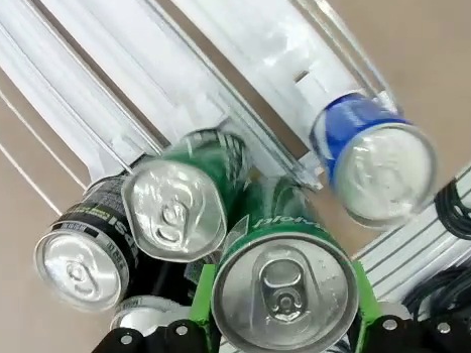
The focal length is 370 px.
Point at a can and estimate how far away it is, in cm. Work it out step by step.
Location: (284, 292)
Endpoints: (214, 316), (331, 237)
Apparent size = sqrt((331 - 214)^2 + (316 - 237)^2) = 141 px
True size: about 4.5 cm
Distance from the camera = focal length * true size / apparent size = 370 * 4.5 / 141 = 11.8 cm
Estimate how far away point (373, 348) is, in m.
0.089
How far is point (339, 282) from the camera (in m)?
0.108
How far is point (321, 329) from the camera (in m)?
0.110
